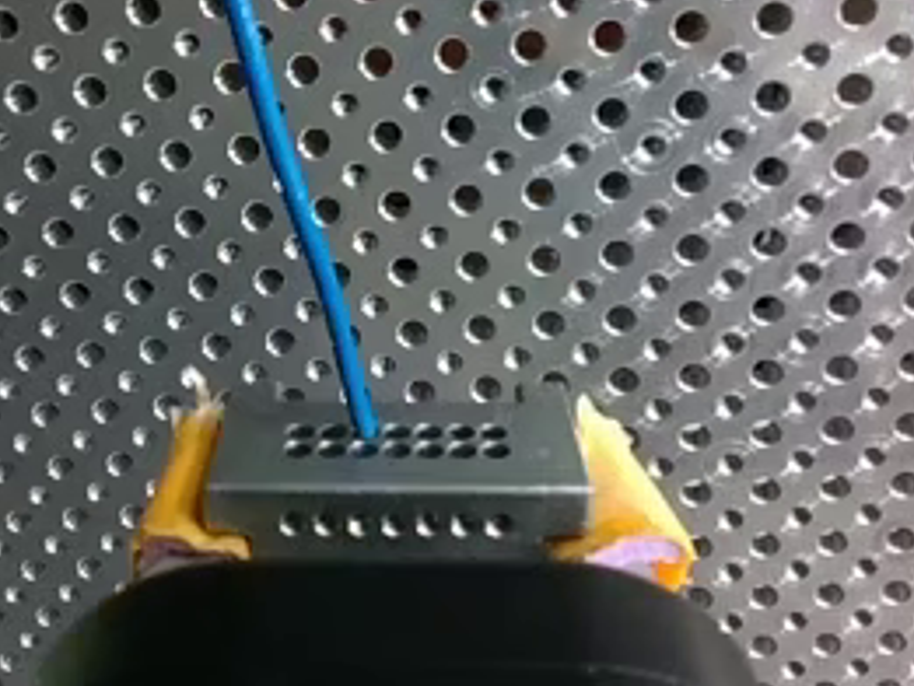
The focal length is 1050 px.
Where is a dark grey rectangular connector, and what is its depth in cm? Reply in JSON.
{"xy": [464, 488], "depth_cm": 11.1}
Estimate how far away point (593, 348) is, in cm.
31.1
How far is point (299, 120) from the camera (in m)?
0.29
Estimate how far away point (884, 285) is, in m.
0.29
